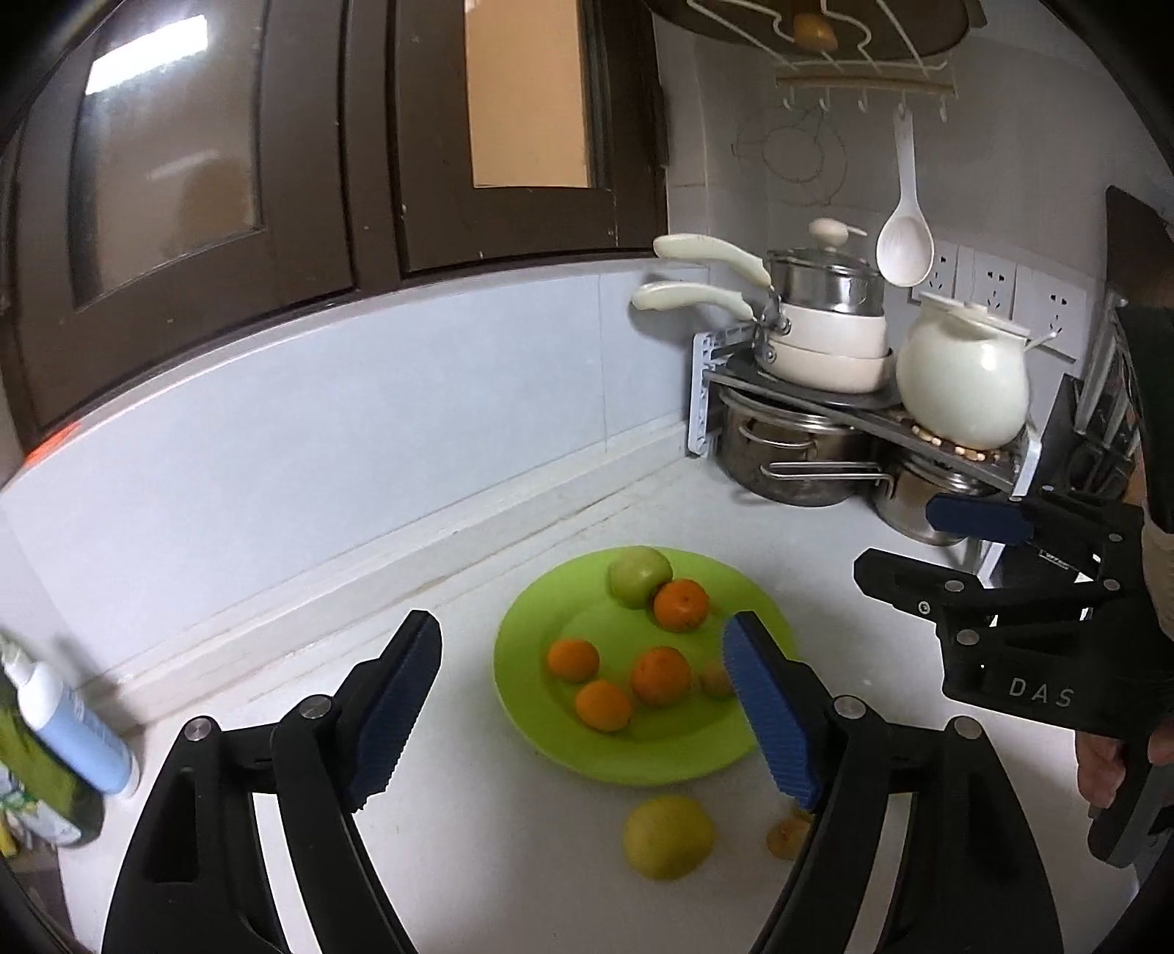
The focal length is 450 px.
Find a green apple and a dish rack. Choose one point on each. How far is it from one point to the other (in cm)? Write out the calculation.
Green apple: pixel (642, 571), depth ≈ 34.5 cm
Dish rack: pixel (711, 349), depth ≈ 50.3 cm
Difference across the image ≈ 25.7 cm
Depth difference = 50.3 - 34.5 = 15.8 cm
Total distance = √(difference across the image² + depth difference²) = √(25.7² + 15.8²) = 30.2 cm
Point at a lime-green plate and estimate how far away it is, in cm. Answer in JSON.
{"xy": [695, 737], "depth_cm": 25.5}
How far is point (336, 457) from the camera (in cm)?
31.7
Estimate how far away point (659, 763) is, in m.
0.237
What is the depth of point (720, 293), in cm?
41.8
